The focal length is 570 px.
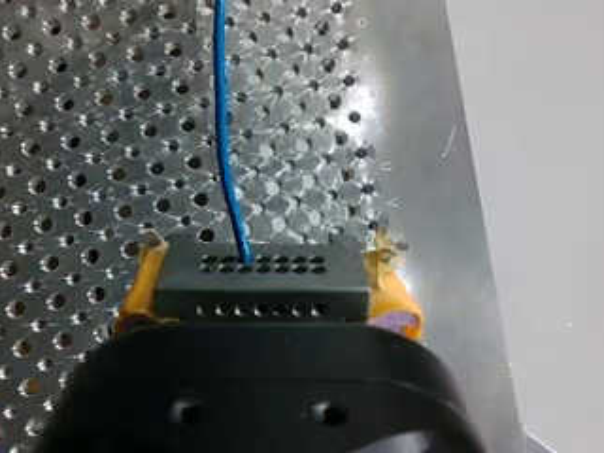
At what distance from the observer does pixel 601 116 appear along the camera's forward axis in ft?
1.209

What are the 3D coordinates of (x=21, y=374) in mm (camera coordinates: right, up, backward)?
(-147, -78, -288)

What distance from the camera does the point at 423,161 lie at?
0.332 m

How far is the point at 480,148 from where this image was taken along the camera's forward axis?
35.1cm

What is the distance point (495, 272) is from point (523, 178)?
60 millimetres

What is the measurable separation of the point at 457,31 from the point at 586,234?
0.147m

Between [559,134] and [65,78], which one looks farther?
[559,134]

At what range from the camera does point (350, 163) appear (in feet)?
1.059

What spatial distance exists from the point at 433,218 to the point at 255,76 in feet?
0.422

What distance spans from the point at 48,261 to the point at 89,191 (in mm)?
43

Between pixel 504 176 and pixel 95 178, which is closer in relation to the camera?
pixel 95 178

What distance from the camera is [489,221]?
34.9cm

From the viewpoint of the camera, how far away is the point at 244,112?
1.038 ft

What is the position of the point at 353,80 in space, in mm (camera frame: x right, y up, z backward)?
(29, 83, -328)

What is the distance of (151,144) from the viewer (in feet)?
1.006

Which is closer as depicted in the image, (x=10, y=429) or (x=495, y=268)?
(x=10, y=429)

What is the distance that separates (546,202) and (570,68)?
8.5 cm

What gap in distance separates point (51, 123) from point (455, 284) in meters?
0.241

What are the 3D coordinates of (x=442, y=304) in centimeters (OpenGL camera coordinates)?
(8.0, -4.5, -33.0)

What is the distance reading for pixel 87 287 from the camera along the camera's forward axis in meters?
0.295

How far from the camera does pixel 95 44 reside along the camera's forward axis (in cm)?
30.6
